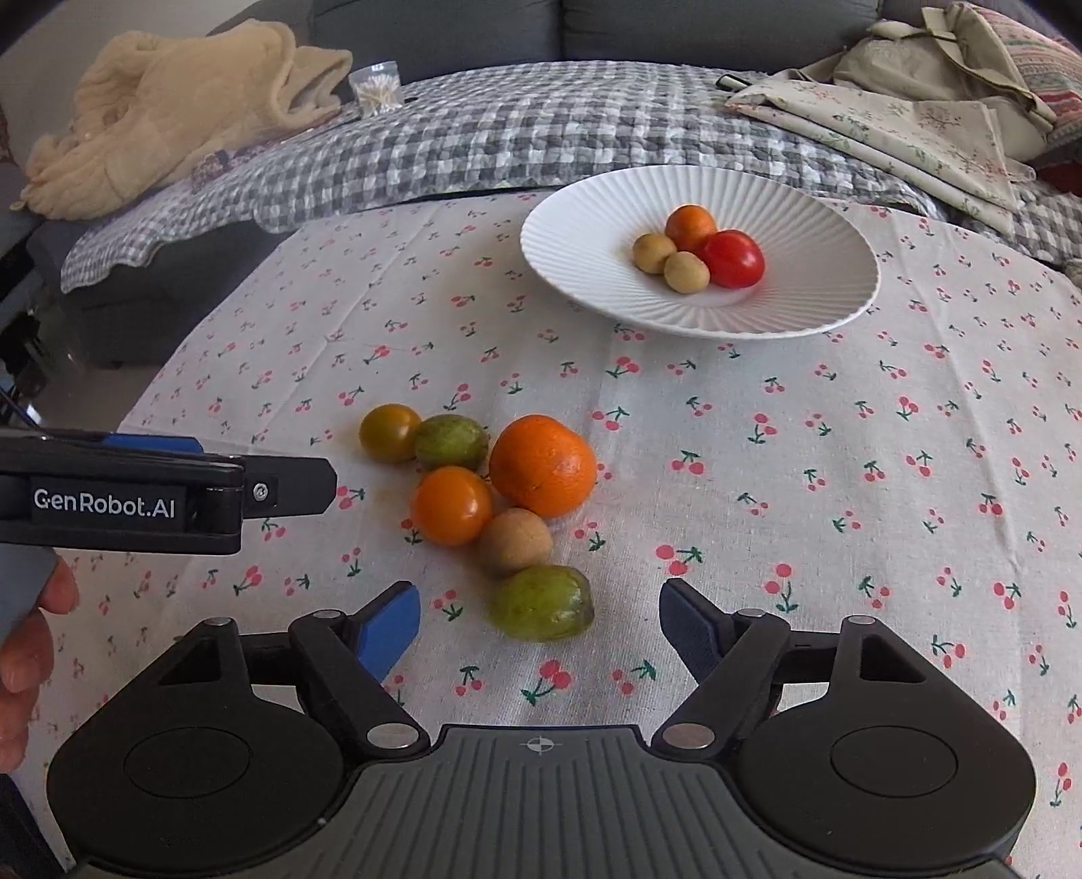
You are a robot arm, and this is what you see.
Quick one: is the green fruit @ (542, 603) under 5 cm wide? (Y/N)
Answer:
Y
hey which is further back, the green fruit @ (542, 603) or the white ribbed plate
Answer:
the white ribbed plate
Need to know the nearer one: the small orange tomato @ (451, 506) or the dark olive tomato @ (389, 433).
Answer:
the small orange tomato
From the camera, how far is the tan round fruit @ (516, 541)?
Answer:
18.1 cm
